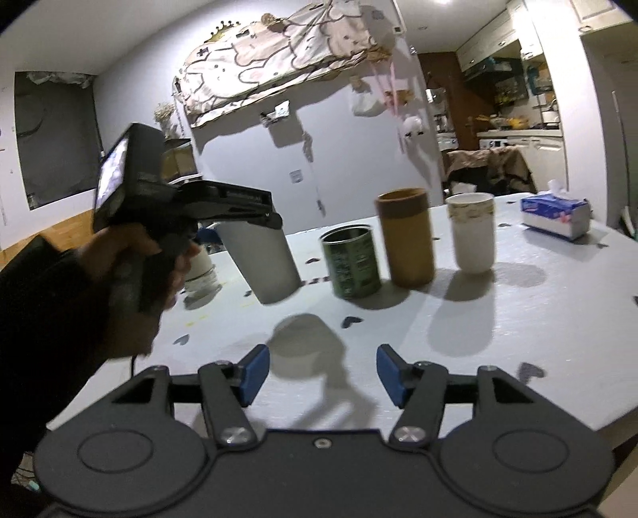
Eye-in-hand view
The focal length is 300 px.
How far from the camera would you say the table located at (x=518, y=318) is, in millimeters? Around 255 mm.
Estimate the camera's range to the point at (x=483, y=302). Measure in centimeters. Around 30.0 cm.
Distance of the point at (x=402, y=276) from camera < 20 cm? No.
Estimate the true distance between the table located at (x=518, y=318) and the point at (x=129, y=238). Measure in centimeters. Around 35.1 cm.
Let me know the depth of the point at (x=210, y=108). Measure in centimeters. Around 115.0 cm.
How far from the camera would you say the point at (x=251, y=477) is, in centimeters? Around 4.5 cm.
